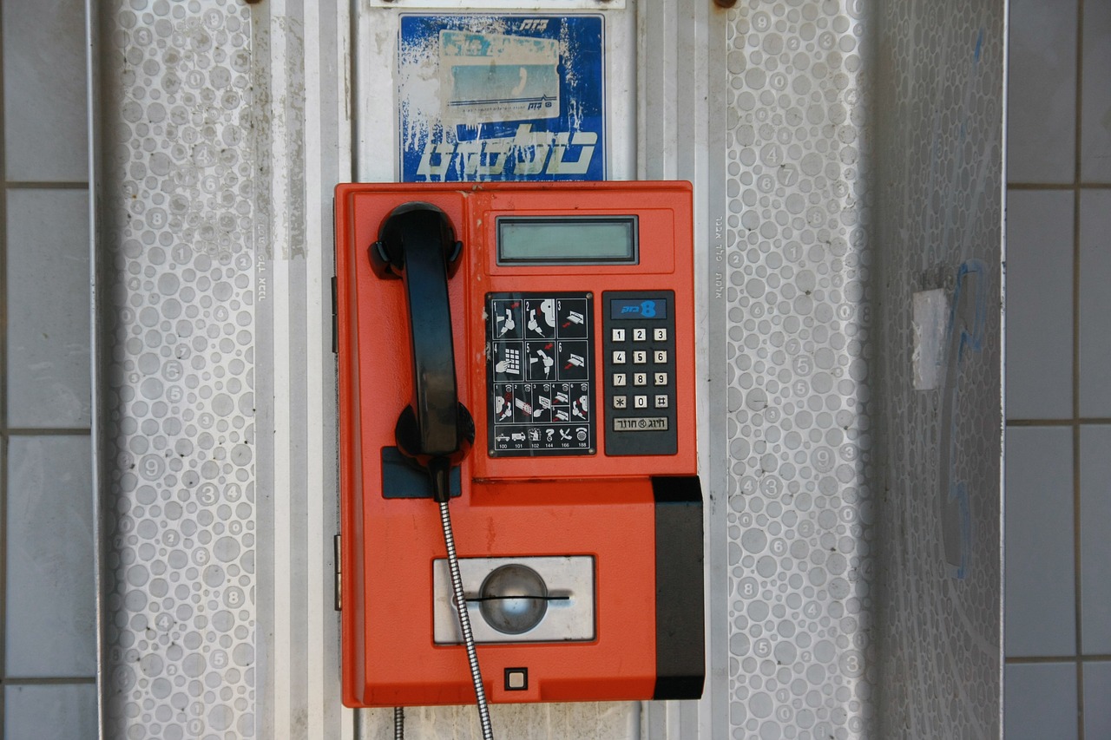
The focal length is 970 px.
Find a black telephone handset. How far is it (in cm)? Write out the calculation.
Location: (430, 337)
Edge pixels: (412, 202), (443, 500)
Size in the image = sqrt((443 - 412)^2 + (500 - 202)^2) = 300 px
Real size ≈ 22.8 cm
Distance from the camera = focal length * real size / size in the image = 970 * 22.8 / 300 = 73.7 cm
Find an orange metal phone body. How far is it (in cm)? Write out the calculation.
Location: (487, 480)
Edge pixels: (491, 697), (514, 186)
Size in the image = sqrt((514 - 491)^2 + (697 - 186)^2) = 512 px
Real size ≈ 40.4 cm
Distance from the camera = focal length * real size / size in the image = 970 * 40.4 / 512 = 76.5 cm
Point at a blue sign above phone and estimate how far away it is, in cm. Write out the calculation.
Location: (500, 99)
Edge pixels: (397, 97), (604, 99)
Size in the image = sqrt((604 - 397)^2 + (99 - 97)^2) = 207 px
Real size ≈ 19.2 cm
Distance from the camera = focal length * real size / size in the image = 970 * 19.2 / 207 = 90.0 cm
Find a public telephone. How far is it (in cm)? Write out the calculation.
Location: (518, 444)
Edge pixels: (509, 186), (527, 697)
Size in the image = sqrt((527 - 509)^2 + (697 - 186)^2) = 511 px
Real size ≈ 40.5 cm
Distance from the camera = focal length * real size / size in the image = 970 * 40.5 / 511 = 76.9 cm
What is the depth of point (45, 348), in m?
1.053
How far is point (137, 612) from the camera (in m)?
0.897
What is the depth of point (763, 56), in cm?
91.9
